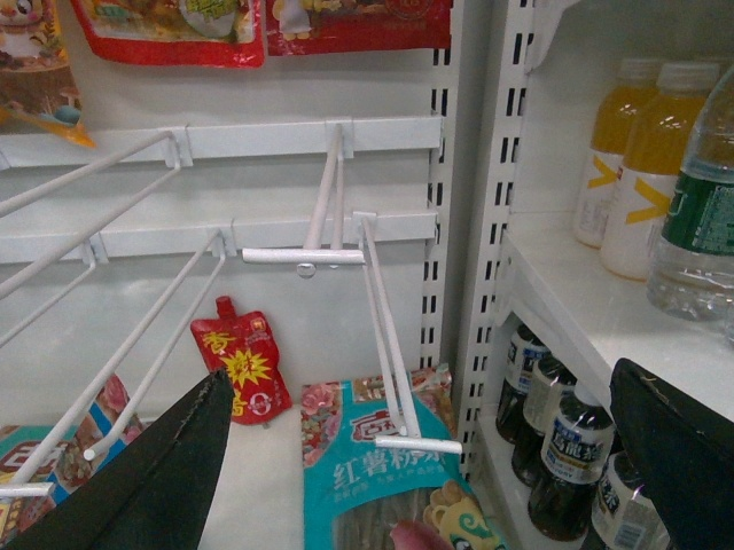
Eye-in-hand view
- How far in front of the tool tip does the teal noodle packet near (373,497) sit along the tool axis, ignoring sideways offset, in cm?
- 21.4cm
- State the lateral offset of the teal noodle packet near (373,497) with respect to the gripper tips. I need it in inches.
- Left: 0.5in
